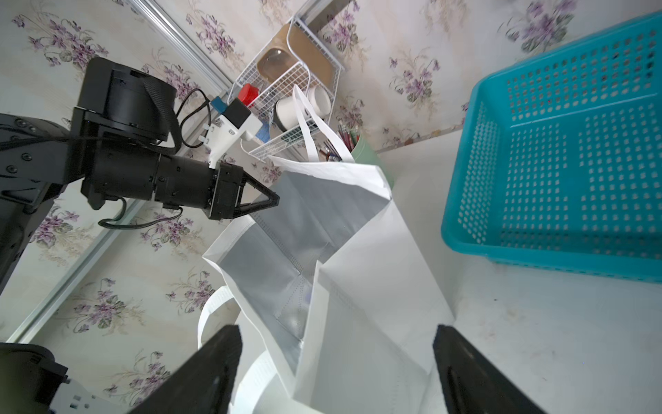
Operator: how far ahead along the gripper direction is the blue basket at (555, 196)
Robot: Roughly 26.3 cm ahead of the tips.
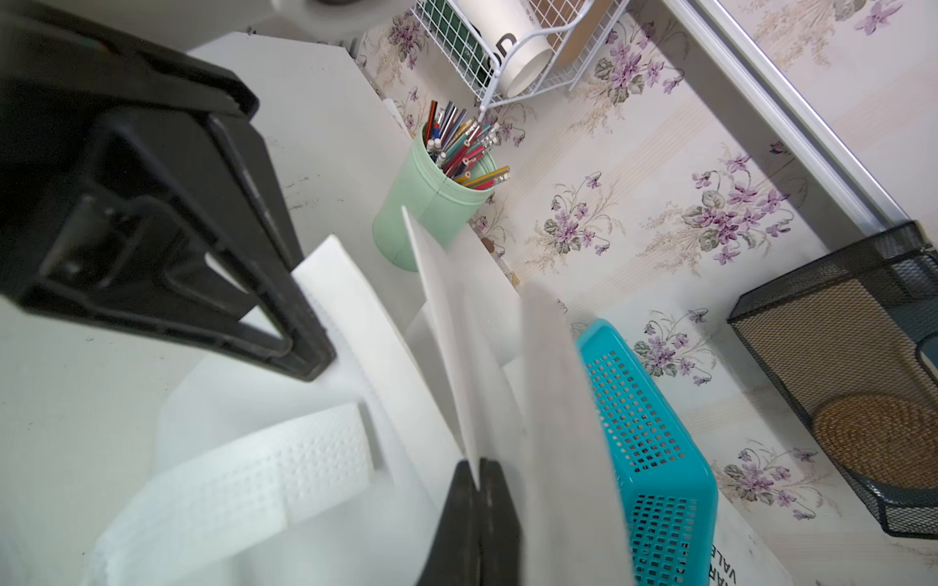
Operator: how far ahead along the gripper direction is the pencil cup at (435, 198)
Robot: Roughly 30.3 cm ahead of the tips.
